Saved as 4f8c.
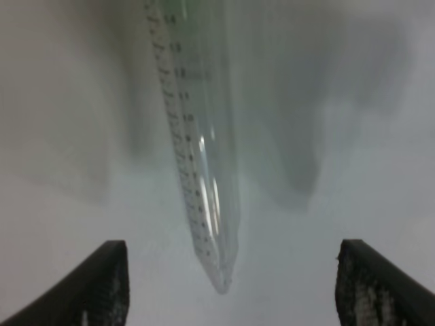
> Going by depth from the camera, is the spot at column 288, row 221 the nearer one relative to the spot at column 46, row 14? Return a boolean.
false
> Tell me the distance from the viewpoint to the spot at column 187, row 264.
17.2cm
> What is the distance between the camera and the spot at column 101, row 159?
14.6cm
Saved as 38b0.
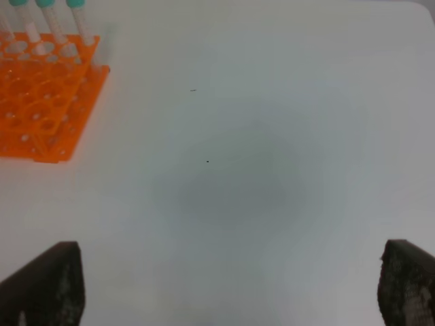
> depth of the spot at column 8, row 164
45.8cm
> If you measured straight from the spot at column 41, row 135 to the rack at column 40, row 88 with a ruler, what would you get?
5.2cm
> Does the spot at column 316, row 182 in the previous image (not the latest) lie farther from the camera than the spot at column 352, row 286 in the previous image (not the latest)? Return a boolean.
true
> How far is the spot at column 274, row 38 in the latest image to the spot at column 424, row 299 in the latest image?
54.2cm
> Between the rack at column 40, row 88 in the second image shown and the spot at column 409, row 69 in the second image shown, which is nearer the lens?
the rack at column 40, row 88 in the second image shown
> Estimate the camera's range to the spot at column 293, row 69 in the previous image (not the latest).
12.9cm
